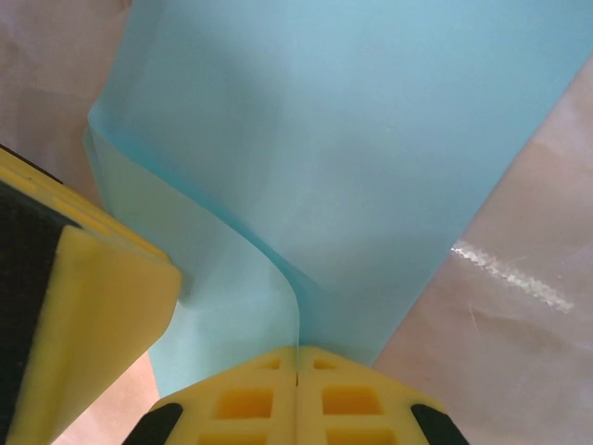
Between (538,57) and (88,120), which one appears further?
(88,120)

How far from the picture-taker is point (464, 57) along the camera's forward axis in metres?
0.078

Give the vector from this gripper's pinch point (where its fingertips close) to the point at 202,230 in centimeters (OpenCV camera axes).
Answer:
(-2.5, -3.4, 0.1)

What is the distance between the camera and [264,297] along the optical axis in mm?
91

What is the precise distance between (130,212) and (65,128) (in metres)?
0.029

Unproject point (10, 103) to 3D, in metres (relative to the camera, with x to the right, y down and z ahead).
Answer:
(-0.080, -0.034, 0.100)

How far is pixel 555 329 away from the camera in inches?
3.25

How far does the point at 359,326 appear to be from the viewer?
9.1cm

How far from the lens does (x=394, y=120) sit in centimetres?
8.3

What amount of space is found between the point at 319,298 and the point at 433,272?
0.092ft

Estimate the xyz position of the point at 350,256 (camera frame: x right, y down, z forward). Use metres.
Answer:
(0.013, 0.007, 0.089)

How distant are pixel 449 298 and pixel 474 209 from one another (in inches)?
0.85

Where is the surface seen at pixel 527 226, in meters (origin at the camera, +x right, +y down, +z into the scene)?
(0.052, 0.000, 0.081)

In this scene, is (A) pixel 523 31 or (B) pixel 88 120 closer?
(A) pixel 523 31

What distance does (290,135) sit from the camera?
88 millimetres

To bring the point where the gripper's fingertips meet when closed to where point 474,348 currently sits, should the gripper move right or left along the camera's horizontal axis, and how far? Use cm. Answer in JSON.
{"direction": "right", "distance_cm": 4.2}

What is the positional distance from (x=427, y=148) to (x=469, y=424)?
0.224 feet

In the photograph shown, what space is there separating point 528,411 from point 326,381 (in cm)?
5.4

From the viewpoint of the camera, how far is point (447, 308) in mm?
86

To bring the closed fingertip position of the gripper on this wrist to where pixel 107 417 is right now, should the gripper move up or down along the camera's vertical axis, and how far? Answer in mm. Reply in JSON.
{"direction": "down", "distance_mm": 23}

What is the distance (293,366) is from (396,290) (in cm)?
3.0

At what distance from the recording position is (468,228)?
0.083 meters

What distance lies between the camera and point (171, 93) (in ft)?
0.300

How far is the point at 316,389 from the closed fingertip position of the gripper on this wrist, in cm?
2.5
